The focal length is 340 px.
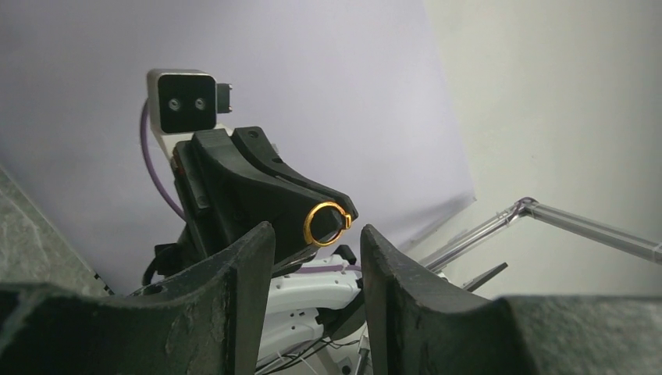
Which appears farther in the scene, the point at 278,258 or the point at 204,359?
the point at 278,258

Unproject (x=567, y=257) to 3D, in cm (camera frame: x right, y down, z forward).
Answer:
(81.4, 23.2, 114.2)

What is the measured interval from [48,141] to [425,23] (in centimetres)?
79.1

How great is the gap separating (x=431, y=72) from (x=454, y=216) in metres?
0.411

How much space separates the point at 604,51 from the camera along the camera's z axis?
100.1 centimetres

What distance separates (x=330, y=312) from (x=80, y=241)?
0.523 meters

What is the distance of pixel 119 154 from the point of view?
25.05 inches

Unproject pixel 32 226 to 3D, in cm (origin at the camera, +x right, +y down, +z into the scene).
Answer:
(-48.5, 6.1, 54.2)

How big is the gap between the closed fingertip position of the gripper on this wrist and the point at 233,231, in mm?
73

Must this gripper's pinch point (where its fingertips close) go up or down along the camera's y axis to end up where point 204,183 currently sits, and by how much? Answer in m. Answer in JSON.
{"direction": "up", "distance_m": 0.021}

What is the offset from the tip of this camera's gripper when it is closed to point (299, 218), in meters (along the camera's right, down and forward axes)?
(-0.010, -0.003, 0.025)

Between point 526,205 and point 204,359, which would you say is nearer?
point 204,359

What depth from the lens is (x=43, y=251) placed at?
53.6cm

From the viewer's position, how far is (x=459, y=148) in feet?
2.981

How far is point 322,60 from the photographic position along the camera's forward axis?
2.277ft

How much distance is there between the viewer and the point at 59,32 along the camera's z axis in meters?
0.571

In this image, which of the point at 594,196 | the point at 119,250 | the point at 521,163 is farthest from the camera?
the point at 594,196

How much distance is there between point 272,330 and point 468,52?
81.6 cm

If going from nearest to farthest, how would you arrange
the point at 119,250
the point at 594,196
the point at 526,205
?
the point at 119,250 → the point at 526,205 → the point at 594,196

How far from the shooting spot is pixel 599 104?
104.3cm

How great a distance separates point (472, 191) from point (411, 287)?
3.208 feet

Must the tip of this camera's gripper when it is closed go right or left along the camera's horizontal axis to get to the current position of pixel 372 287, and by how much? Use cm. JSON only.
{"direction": "right", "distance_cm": 2.0}

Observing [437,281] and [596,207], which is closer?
[437,281]

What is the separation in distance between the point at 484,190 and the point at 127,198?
0.927m

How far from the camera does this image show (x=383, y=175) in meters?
0.825

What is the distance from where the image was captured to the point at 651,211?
121.9 centimetres

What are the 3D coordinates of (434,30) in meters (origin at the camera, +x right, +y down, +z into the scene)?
(0.258, -0.393, 0.829)
